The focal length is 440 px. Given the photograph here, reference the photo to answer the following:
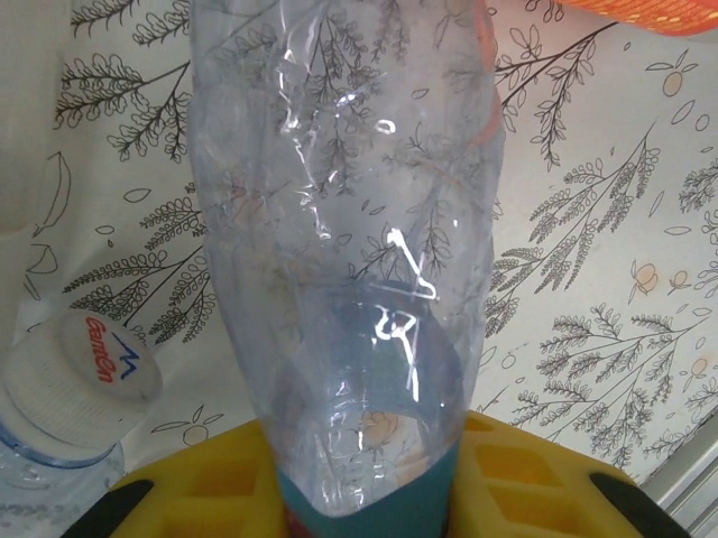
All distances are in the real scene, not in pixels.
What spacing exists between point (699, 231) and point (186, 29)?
20.4 cm

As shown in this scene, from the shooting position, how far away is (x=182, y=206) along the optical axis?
0.123 meters

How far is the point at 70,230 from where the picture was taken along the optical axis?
0.385 ft

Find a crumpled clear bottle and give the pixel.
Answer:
[348, 224]

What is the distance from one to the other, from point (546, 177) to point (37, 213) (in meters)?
0.157

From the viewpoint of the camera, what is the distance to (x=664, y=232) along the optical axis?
176 mm

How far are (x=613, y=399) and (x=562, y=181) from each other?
0.363 ft

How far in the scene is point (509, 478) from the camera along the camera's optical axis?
7.1cm

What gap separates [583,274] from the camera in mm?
171

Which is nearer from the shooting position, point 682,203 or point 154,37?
point 154,37

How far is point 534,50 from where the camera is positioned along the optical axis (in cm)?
13.8

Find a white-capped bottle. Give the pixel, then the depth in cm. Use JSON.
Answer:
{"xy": [79, 380], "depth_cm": 9.1}

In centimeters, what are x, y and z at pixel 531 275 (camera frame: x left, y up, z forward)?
(-6.3, -0.2, 16.4)

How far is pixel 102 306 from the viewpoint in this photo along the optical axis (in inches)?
4.95

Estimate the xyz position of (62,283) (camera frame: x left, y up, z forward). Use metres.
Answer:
(0.084, -0.004, 0.121)

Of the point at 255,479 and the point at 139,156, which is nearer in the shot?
the point at 255,479

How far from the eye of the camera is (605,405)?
0.199 m

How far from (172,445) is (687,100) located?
22.0 cm

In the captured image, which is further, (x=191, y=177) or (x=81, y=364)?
(x=191, y=177)
